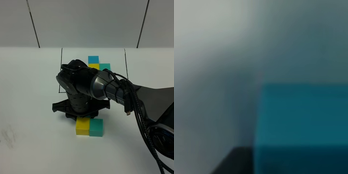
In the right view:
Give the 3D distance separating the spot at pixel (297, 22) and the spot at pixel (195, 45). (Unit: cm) Approx. 3.0 centimeters
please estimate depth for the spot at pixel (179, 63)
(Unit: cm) Approx. 12.1 centimeters
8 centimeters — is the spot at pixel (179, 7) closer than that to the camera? No
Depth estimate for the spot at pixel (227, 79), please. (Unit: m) Approx. 0.122 meters
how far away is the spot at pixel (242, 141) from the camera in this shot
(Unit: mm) Approx. 127 millimeters
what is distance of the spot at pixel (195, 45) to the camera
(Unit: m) Approx. 0.119 meters
